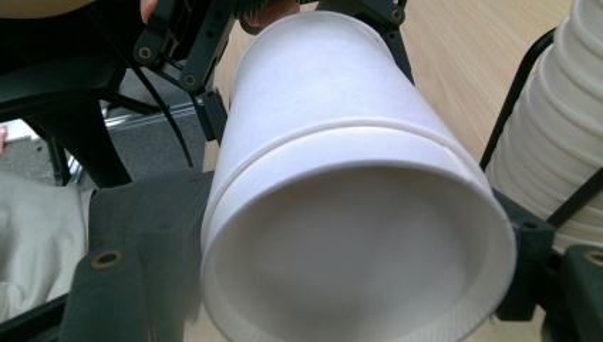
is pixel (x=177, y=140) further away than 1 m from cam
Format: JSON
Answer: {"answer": true}
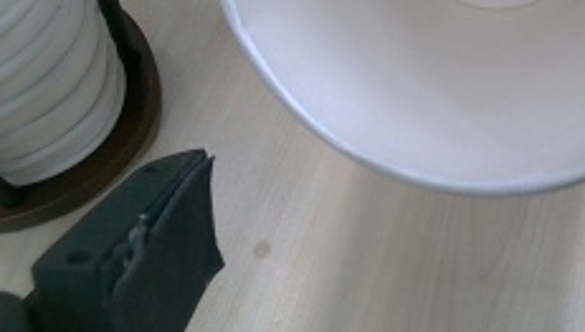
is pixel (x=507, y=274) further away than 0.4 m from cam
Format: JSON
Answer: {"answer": false}
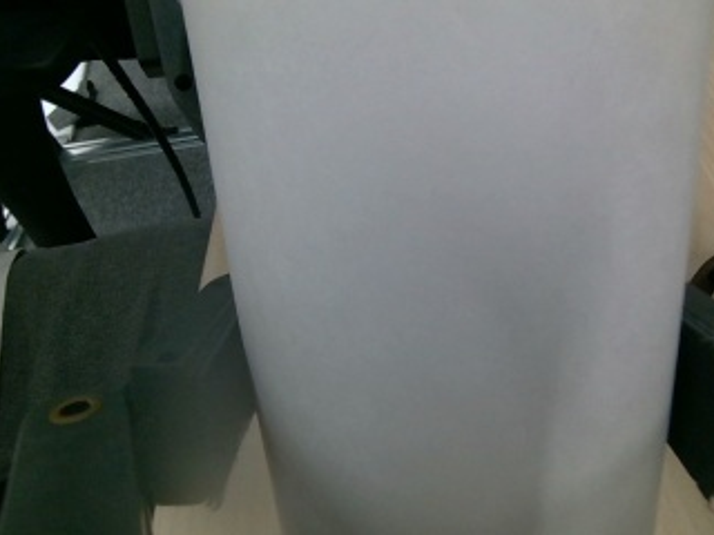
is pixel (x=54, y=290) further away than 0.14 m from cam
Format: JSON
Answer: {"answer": true}
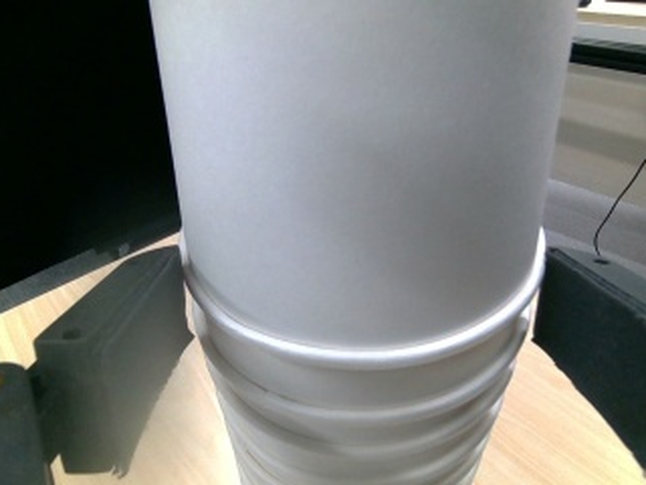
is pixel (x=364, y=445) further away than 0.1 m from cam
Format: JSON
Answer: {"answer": false}
